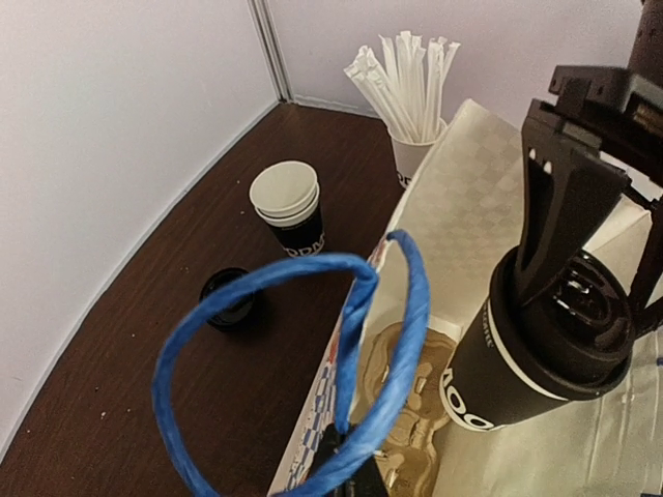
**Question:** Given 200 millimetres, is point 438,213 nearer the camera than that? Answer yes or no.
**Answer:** No

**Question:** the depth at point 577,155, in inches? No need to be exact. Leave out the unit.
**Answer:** 3

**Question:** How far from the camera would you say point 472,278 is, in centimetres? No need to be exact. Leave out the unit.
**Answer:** 31

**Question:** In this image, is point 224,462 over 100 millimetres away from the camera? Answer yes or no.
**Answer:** Yes

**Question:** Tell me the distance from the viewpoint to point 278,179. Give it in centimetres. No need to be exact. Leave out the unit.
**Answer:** 45

